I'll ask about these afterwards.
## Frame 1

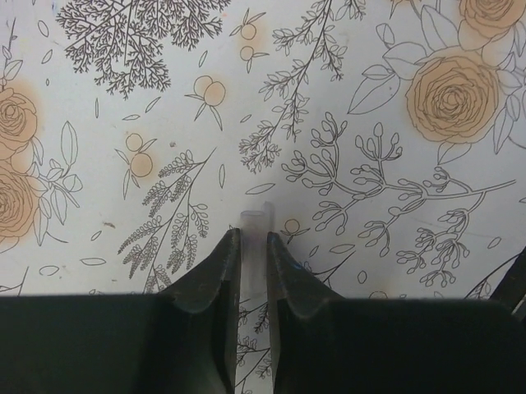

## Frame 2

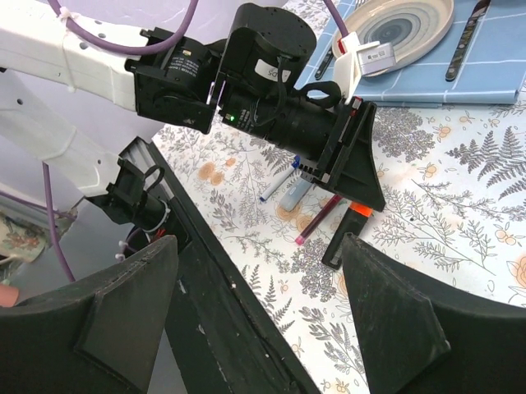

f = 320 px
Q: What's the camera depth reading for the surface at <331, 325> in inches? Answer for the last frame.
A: 14.2
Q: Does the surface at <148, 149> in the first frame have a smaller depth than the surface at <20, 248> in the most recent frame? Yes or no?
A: yes
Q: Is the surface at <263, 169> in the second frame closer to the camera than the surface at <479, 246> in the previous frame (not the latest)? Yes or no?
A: no
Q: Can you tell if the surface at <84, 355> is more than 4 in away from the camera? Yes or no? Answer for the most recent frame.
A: no
